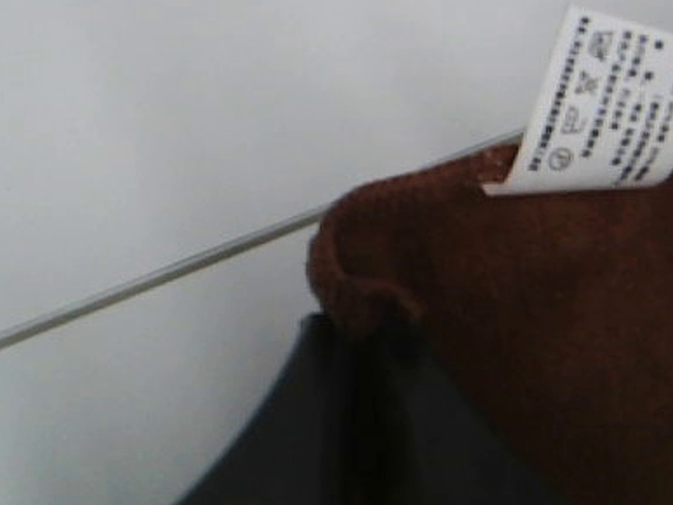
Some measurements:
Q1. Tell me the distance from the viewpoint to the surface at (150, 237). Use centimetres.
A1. approximately 26.6 cm

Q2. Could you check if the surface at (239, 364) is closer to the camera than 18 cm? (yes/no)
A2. no

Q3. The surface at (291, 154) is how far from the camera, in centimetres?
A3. approximately 27.8 cm

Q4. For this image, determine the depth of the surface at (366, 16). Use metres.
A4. approximately 0.302 m

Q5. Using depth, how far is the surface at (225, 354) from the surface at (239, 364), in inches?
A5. approximately 0.2 in

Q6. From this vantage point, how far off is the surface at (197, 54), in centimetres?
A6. approximately 29.6 cm

